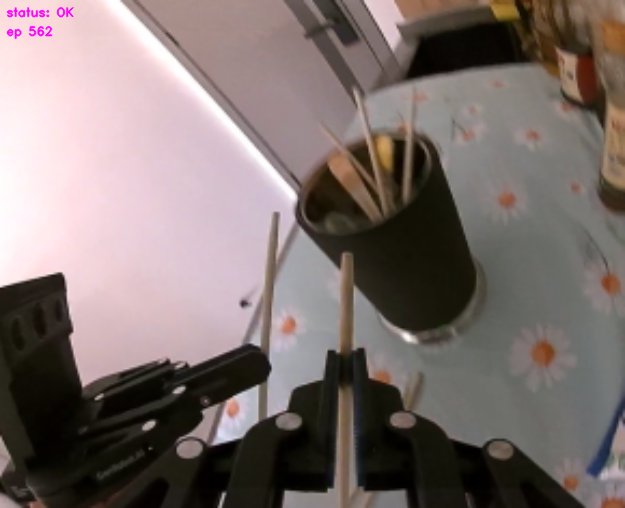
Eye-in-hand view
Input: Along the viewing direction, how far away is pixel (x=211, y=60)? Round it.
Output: 126 centimeters
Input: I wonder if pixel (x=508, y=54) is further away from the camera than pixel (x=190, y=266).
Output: No
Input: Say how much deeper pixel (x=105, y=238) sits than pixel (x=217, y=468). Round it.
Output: 109 centimeters
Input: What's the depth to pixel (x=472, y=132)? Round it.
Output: 41 centimeters
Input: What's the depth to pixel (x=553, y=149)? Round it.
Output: 31 centimeters
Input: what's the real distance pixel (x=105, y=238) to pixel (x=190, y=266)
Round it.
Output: 46 centimeters
